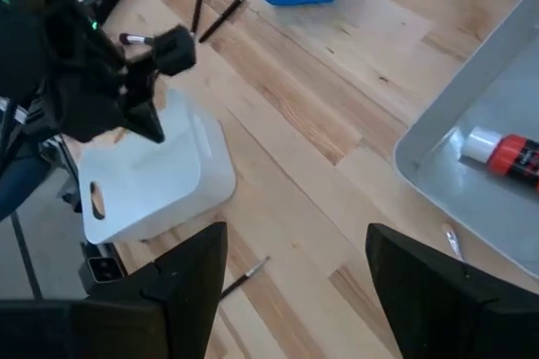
[request] From the middle of the image, which direction, right or left, should a sideways sweep go so that it meets the grey tray at [515, 92] on its way to the border?
[reply] Right.
[request] In a top-bottom mirrored copy of this photo, which side shows the red bottle at [520, 158], right or left?
[reply] Right.
[request] Should the camera pan right to bring the white cap at [482, 141] to the centre of the shot?
[reply] Yes.
[request] To bring the white cap at [482, 141] to the middle of the view, should the image content be dragged right or left?
[reply] Left.
